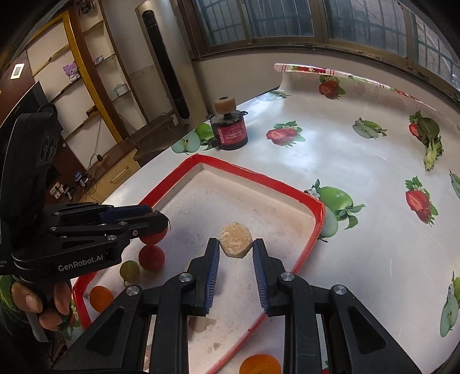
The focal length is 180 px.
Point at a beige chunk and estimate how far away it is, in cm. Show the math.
Location: (236, 239)
Edge pixels: (228, 224), (243, 257)
Apparent span = √((243 − 228)² + (257 − 224)²) = 36 px
Physical span ≈ 2.6 cm
Depth = focal length × physical span ÷ apparent span = 180 × 2.6 ÷ 36 = 13.0 cm
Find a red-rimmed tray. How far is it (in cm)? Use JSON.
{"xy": [287, 187], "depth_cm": 18.8}
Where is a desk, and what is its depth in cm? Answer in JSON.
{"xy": [359, 230], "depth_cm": 16.3}
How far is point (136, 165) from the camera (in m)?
1.554
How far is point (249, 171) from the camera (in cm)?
21.4
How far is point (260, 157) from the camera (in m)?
0.278
